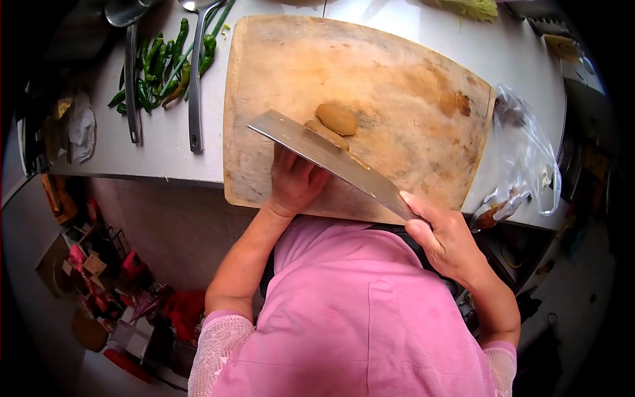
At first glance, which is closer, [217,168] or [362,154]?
[362,154]

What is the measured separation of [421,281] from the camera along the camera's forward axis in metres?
0.210

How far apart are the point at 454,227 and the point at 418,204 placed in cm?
5.2

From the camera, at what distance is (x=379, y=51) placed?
0.693 ft

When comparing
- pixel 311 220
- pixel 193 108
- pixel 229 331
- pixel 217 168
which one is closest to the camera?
pixel 229 331

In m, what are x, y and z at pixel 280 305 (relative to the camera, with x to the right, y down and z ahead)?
(-0.036, 0.110, 0.208)

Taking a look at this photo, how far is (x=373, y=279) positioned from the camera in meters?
0.216

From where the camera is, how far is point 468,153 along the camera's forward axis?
0.925 ft

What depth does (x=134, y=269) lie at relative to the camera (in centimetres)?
140.3

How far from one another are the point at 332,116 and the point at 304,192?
0.359 feet

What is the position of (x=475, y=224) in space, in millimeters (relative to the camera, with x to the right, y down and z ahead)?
(384, 41, 367)

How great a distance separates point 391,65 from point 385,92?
44 millimetres

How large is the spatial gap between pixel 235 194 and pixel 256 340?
233 mm

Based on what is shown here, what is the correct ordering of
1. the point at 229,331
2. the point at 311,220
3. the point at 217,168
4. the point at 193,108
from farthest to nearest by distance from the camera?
the point at 311,220
the point at 217,168
the point at 193,108
the point at 229,331

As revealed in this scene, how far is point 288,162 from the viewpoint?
0.231 m

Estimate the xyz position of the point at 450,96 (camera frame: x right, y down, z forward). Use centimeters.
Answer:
(22.0, -17.6, 23.5)

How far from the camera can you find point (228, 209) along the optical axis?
1.268m

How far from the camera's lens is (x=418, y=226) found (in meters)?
0.184

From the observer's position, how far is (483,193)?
36.2 centimetres

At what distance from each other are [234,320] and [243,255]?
0.101m

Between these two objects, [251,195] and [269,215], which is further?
[251,195]

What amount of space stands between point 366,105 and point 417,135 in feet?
0.303

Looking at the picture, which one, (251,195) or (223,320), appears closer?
(223,320)
